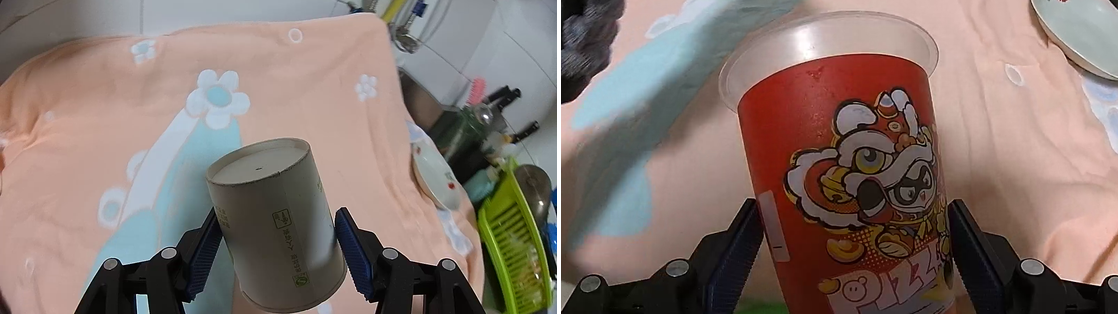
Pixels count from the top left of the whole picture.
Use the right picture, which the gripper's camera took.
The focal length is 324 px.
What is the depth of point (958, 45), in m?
0.318
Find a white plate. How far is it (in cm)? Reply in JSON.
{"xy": [1089, 38], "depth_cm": 32.5}
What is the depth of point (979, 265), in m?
0.083
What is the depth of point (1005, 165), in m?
0.229
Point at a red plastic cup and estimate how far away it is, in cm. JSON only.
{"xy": [853, 211], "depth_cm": 8.6}
